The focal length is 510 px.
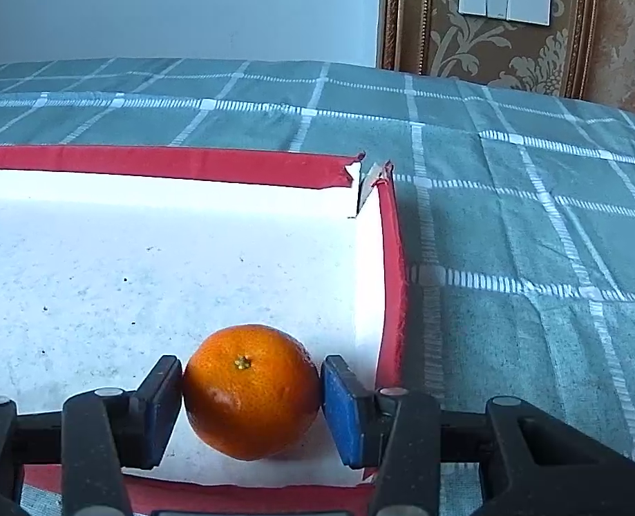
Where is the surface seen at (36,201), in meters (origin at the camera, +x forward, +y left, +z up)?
(0.280, 0.170, 0.034)

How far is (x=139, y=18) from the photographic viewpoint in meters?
0.733

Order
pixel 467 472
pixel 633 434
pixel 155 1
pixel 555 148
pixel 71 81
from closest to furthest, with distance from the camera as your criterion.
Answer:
pixel 467 472
pixel 633 434
pixel 555 148
pixel 71 81
pixel 155 1

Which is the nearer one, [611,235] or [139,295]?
[139,295]

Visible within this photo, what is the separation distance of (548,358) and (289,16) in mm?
719

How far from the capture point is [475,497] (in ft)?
0.468

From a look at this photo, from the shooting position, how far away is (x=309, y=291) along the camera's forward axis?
23.2 centimetres

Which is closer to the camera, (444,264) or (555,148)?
(444,264)

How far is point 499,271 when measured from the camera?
0.257 meters

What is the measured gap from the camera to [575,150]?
1.332ft

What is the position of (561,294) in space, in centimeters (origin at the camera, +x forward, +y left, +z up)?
(24.3, -12.5, -1.9)

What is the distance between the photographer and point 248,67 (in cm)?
54.6

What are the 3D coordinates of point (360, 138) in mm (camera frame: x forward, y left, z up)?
(388, -34, 91)

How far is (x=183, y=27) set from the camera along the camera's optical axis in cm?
75.4

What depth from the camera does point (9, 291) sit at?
0.214m

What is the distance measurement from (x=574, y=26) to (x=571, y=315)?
29.91 inches

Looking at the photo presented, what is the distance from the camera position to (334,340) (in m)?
0.208

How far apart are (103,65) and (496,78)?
0.617 m

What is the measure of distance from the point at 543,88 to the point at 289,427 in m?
0.875

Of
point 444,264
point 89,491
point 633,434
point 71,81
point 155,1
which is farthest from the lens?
point 155,1

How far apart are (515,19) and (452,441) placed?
2.736 feet

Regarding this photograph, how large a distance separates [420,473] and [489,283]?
0.194 meters

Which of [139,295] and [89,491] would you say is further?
[139,295]
